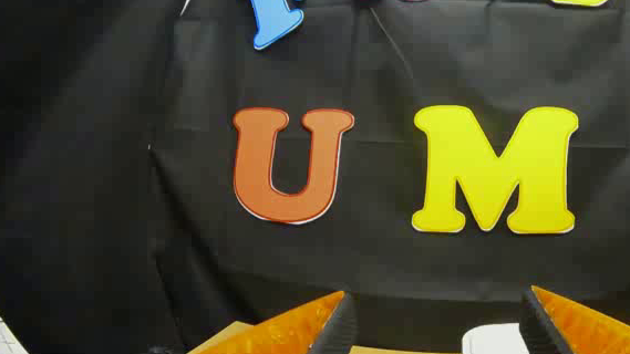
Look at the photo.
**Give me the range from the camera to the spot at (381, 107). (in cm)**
~73.9 centimetres

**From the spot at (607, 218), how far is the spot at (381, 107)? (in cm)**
~57.3 centimetres

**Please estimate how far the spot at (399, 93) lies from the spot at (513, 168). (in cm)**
~30.5 centimetres

